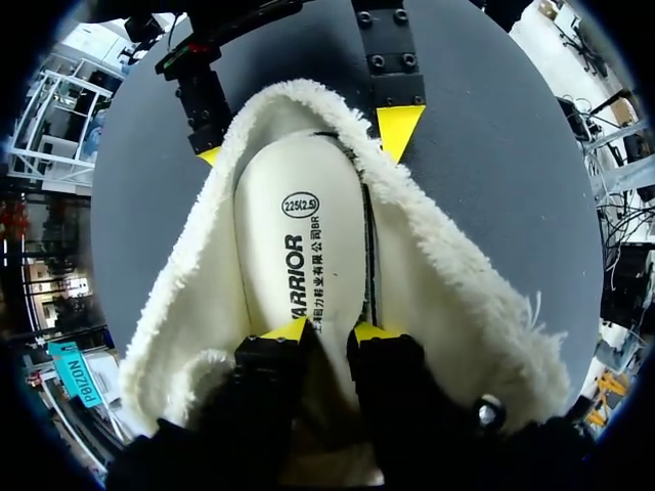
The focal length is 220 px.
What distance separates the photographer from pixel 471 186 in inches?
3.96

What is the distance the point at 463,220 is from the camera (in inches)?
4.02

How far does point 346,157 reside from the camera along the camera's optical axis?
0.282 ft

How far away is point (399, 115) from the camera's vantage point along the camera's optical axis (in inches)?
2.71

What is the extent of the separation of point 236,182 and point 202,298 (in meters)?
0.05

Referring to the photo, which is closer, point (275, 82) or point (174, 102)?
point (275, 82)

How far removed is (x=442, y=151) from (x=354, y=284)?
3.50 inches

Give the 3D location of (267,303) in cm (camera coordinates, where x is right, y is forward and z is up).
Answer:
(-2.8, 9.4, -2.9)

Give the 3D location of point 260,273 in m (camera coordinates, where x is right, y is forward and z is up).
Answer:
(-0.031, 0.093, -0.015)

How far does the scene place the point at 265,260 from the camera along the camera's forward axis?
3.64 inches

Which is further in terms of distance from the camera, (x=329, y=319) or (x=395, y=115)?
(x=329, y=319)

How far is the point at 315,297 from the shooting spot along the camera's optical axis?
9.1 cm

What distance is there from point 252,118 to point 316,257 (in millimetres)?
66

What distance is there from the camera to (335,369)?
8.5 cm

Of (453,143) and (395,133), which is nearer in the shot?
(395,133)

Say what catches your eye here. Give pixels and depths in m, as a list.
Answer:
- insole (302, 235): 0.090 m

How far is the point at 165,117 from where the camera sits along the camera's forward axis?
157 millimetres
